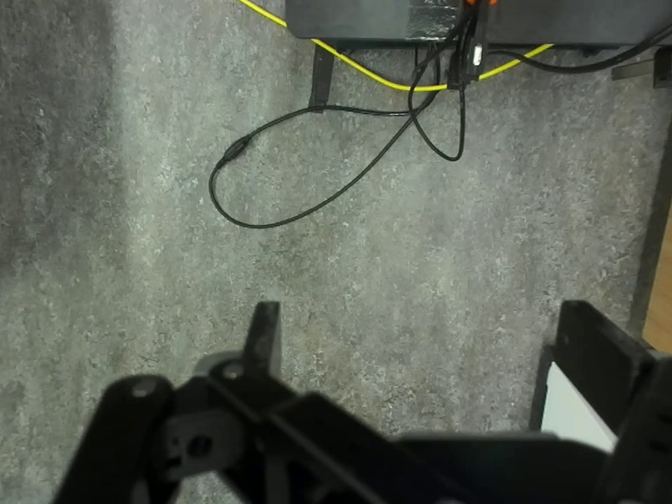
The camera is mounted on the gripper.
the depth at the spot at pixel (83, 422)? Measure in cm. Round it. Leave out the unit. 168
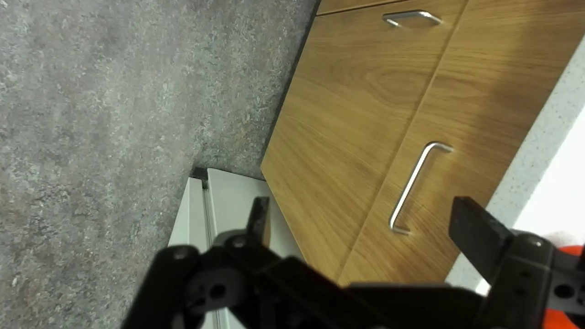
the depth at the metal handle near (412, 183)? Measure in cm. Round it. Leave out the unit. 36
